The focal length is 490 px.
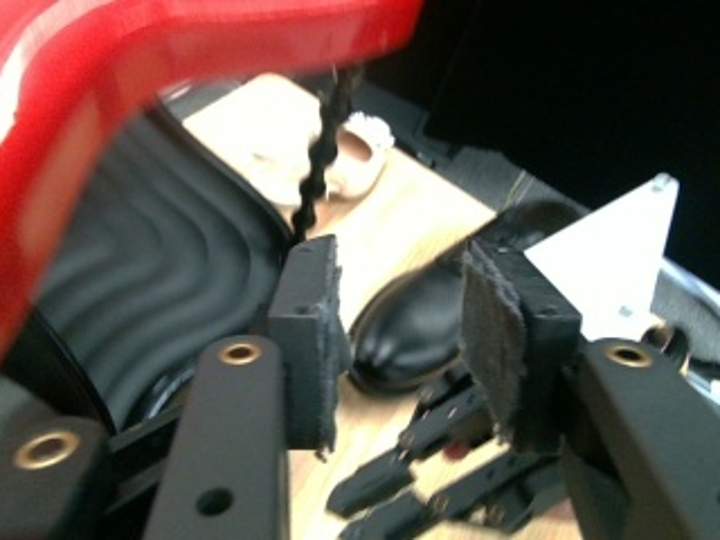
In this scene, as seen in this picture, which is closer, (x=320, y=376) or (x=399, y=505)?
(x=320, y=376)

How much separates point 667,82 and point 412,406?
1.01m

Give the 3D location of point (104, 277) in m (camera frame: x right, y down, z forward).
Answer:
(-0.149, 0.005, 0.280)

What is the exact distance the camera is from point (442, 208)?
22.34 inches

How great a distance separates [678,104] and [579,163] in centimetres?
24.6

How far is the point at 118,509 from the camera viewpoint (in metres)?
0.06

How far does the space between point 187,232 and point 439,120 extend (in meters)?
1.16

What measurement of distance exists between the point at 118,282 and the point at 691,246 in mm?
1394

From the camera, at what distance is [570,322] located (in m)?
0.07

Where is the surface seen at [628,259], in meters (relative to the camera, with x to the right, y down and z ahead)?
(0.090, -0.003, 0.165)

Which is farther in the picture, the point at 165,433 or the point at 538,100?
the point at 538,100

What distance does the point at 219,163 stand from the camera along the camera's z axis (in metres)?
0.32

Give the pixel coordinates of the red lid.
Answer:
[46,111]

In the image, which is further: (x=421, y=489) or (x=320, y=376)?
(x=421, y=489)

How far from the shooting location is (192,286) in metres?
0.31

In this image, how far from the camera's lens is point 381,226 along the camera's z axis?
0.53 meters

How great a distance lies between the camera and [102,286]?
0.28 meters

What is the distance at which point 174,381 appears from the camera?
266 millimetres
